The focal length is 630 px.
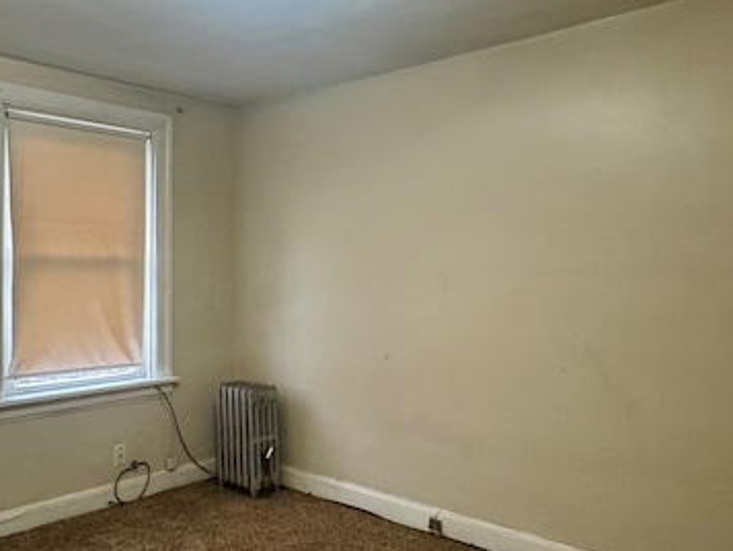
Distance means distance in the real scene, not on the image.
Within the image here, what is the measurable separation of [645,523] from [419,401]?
3.88ft

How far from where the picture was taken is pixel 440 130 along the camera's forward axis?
317cm

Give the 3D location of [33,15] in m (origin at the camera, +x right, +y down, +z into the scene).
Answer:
(-1.37, -1.07, 2.60)

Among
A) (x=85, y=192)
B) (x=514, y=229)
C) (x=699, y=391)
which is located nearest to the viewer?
(x=699, y=391)

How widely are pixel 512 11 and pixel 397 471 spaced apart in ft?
7.59

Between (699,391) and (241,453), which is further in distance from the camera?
(241,453)

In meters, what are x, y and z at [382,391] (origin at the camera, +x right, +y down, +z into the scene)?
(0.09, 0.64, 3.43)

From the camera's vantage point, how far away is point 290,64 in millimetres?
3240

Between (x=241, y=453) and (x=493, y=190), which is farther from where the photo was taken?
(x=241, y=453)

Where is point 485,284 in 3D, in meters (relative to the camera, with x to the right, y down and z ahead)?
(0.57, 0.04, 3.00)

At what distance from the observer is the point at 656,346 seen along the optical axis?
2.50 metres

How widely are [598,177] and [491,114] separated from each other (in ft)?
2.04

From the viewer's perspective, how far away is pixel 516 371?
9.52 ft

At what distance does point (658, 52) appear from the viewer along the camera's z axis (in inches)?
97.9

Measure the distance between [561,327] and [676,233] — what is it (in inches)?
24.2

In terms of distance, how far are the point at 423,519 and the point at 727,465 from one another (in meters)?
1.47

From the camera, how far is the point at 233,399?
378cm

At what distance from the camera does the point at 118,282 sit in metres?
3.67

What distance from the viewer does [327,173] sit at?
12.1ft

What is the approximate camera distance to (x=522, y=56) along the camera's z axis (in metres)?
2.87

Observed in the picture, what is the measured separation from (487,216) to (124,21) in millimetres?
1818

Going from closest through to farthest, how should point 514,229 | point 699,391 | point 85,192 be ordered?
point 699,391 < point 514,229 < point 85,192
